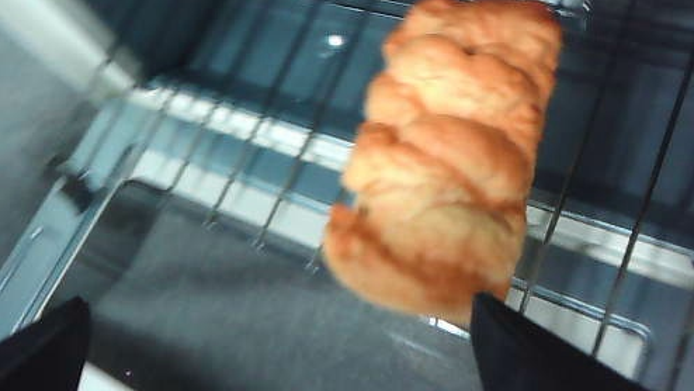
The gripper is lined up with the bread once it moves 1.8 inches right and 0.2 inches up.
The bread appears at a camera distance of 7.1 inches.
